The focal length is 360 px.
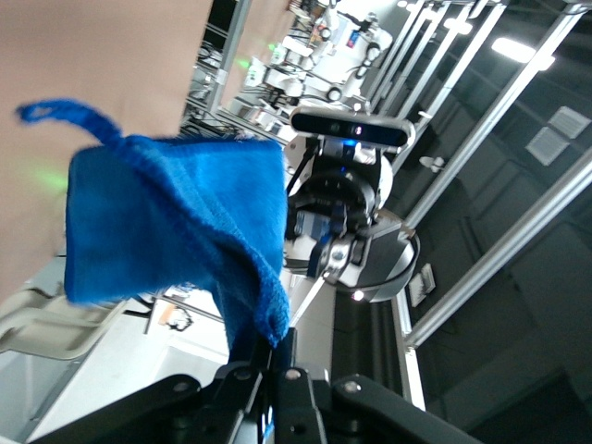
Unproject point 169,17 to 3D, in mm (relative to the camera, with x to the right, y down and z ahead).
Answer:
(-380, -615, 1046)

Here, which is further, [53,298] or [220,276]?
[53,298]

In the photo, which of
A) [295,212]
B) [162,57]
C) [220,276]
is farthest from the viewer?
[162,57]

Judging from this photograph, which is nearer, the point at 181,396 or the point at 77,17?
the point at 181,396

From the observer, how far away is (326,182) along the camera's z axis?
0.302 m

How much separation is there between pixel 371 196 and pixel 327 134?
0.064 metres

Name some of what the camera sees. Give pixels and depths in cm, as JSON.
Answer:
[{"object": "towel", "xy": [166, 223], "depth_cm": 19.1}]

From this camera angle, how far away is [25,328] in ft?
4.281

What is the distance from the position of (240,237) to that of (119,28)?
88.4 centimetres

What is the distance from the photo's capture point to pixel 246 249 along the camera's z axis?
0.176 m

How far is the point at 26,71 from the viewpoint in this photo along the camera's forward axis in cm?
61.3

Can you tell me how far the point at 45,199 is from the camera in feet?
2.705

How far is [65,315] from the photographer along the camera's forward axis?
1376mm

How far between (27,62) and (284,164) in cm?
65.2

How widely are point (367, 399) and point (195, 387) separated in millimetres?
53

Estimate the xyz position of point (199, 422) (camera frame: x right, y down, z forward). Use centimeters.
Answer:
(-2.5, 5.0, 9.0)

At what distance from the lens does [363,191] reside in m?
0.297

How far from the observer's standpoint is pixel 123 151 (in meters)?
0.165
